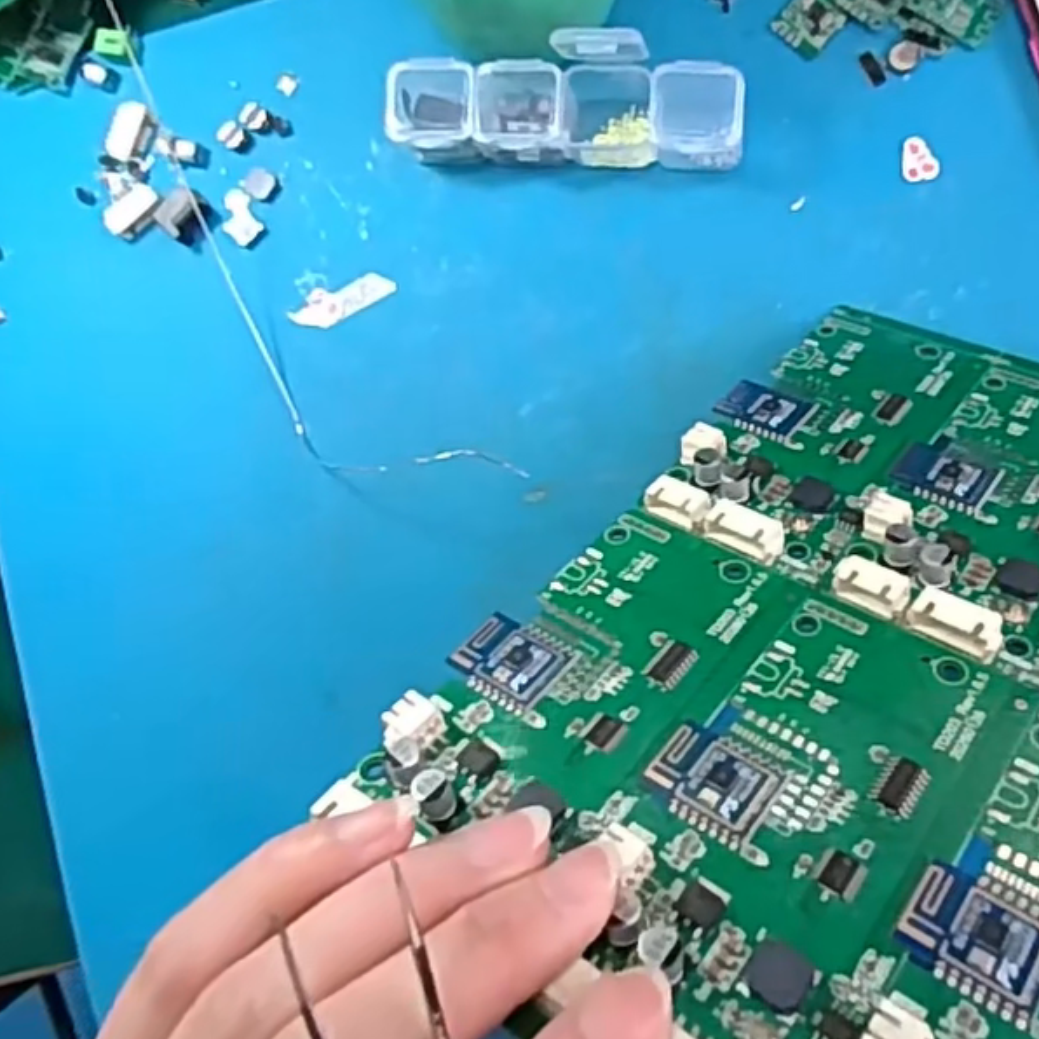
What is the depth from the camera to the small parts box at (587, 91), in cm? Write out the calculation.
Edge pixels: (384, 98), (745, 98)
Actual size across the view ≈ 10.0 cm
Size in the image = 745 − 384 = 361 px
Focal length ≈ 1000 px
Distance = focal length × actual size / size in the image = 1000 × 10.0 / 361 = 27.7 cm
